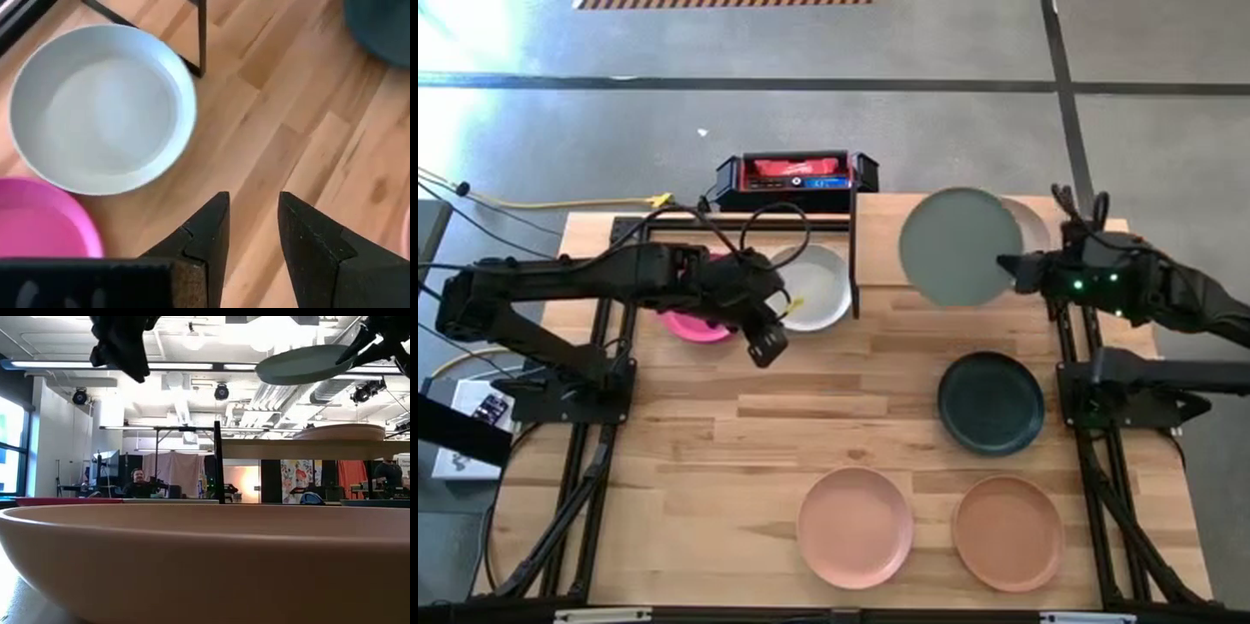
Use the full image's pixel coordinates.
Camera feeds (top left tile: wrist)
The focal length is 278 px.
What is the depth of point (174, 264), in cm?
3.6
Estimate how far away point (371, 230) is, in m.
0.340
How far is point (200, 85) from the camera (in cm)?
34.9
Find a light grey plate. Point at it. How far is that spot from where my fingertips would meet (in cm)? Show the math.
Where the fingertips would meet: at (258, 204), depth ≈ 11.0 cm
Light grey plate: at (103, 108), depth ≈ 32.3 cm
Forward = object depth - fingertip depth = 32.3 - 11.0 = 21.3 cm
Right of the fingertips ≈ -16.1 cm
Down from the fingertips ≈ -7.5 cm
Total distance = √(forward² + right² + down²) = √(21.3² + (-16.1)² + (-7.5)²) = 27.7 cm
